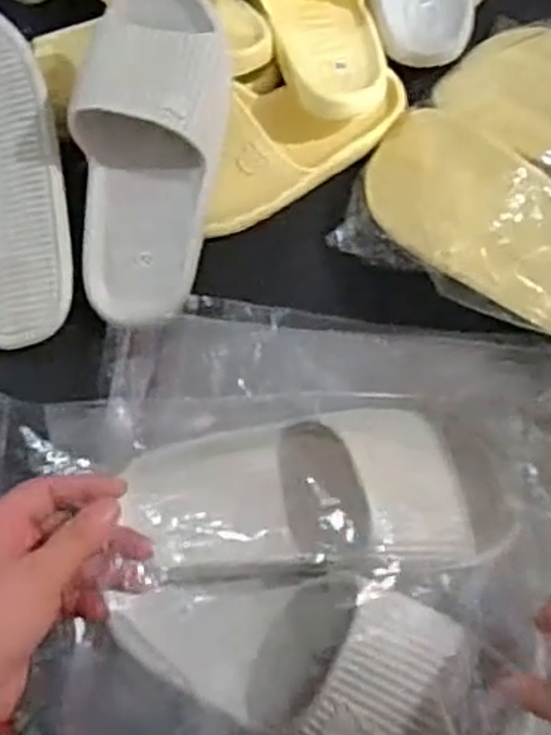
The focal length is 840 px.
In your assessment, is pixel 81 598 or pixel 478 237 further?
pixel 478 237

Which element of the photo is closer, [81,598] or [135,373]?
[81,598]

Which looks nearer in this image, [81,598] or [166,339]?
[81,598]

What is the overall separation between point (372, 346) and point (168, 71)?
10.00 inches

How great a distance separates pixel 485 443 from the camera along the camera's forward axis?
0.622m

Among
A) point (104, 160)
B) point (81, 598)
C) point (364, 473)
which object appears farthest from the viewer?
point (104, 160)

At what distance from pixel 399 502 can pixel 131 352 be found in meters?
0.226

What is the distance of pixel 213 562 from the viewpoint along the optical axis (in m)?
0.476

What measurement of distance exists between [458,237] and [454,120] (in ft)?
0.344

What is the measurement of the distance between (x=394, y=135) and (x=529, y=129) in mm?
123

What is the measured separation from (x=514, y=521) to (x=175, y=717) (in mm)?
260

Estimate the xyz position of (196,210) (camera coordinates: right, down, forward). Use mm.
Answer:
(-61, -122, 643)

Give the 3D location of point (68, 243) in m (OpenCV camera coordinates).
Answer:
(-0.163, -0.098, 0.653)

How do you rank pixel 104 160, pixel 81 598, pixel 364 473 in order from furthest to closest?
pixel 104 160
pixel 364 473
pixel 81 598

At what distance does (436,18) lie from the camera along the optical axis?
0.701m

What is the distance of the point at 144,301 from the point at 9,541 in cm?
25.1

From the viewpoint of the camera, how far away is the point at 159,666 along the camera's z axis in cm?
58.8

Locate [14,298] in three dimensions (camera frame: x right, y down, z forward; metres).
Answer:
(-0.201, -0.054, 0.643)

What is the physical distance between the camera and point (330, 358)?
2.095 ft

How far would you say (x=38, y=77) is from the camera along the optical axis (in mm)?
632

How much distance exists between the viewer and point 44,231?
64.6cm

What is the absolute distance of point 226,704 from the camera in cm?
57.7

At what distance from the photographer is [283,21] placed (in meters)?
0.695
